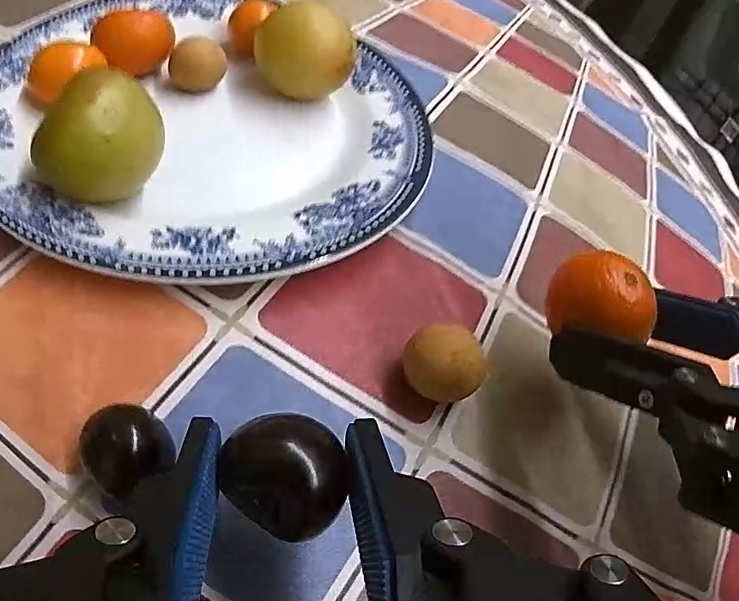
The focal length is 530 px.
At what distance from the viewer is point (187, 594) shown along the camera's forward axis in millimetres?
72

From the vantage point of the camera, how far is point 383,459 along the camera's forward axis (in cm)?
10.5

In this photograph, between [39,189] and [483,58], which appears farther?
[483,58]

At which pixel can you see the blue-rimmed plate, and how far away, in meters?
(375, 198), 0.204 meters

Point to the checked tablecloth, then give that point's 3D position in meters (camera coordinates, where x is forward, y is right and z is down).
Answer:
(66, 336), at (0.145, -0.094, 0.011)

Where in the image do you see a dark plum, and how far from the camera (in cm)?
(285, 477), 10.6 cm

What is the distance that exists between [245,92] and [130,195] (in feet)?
0.29

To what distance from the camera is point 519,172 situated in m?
0.27

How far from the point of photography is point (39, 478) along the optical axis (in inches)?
4.67

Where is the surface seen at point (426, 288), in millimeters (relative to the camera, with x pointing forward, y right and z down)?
(202, 22, -5)

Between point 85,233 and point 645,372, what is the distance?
0.584ft

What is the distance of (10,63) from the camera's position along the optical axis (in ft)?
0.63

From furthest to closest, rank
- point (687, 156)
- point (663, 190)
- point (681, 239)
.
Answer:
point (687, 156)
point (663, 190)
point (681, 239)

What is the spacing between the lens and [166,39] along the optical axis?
0.697 feet

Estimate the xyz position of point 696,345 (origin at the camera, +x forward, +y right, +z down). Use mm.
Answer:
(168, 122, 16)

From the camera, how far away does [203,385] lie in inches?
5.98

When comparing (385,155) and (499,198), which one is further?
(499,198)

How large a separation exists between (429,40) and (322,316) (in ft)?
0.83

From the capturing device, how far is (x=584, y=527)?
0.17 meters

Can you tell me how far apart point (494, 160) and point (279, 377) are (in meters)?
0.17
